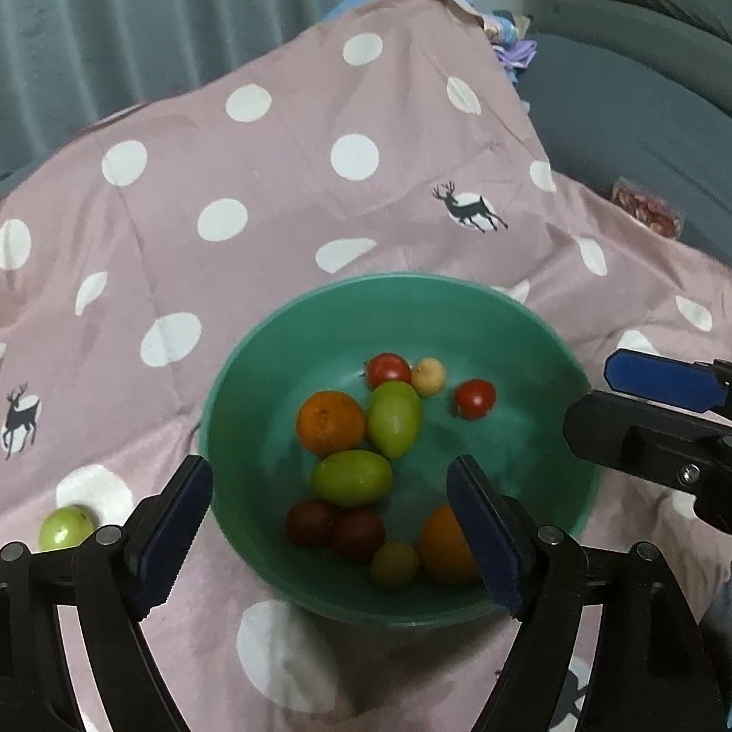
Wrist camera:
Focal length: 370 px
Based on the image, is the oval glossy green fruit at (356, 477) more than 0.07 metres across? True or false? False
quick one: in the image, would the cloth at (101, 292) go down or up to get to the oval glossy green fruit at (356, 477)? down
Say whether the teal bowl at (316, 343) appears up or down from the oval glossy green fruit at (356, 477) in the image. up
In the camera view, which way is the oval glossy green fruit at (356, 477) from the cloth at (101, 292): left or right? right
